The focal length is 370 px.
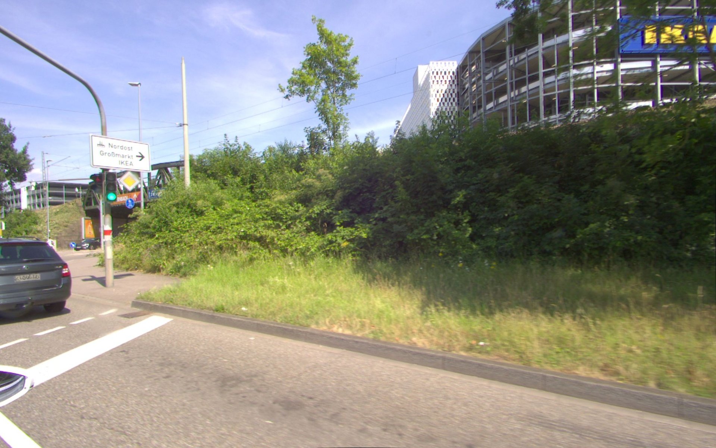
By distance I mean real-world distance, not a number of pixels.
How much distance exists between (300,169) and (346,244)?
35.7 feet

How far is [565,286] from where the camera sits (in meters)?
7.09

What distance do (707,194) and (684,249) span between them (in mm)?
2074

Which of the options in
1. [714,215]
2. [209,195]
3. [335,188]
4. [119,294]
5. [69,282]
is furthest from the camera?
[209,195]

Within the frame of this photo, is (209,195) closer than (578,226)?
No

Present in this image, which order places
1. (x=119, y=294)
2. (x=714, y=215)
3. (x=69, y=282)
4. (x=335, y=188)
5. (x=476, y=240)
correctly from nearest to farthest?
1. (x=69, y=282)
2. (x=714, y=215)
3. (x=119, y=294)
4. (x=476, y=240)
5. (x=335, y=188)

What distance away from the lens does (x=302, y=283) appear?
872cm

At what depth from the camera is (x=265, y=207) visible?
47.4 ft

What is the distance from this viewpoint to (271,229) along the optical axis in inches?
477

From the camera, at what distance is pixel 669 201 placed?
9646 millimetres

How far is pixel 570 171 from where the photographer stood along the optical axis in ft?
35.4

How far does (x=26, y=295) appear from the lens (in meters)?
6.11

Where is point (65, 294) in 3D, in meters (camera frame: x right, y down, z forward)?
(-5.31, 1.11, 6.64)

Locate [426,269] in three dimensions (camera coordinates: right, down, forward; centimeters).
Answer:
(163, 89, 883)

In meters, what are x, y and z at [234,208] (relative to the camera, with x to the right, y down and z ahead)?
(-5.09, -0.87, 15.05)

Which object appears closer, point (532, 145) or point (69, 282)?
point (69, 282)

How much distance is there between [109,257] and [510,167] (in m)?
16.4

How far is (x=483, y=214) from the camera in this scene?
10.3 m

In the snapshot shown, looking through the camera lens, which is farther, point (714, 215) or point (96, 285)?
point (96, 285)

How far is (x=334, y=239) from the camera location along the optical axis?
10209 millimetres

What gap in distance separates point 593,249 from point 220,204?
14.3m

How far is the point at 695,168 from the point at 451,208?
653 cm

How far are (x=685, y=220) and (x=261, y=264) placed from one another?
426 inches
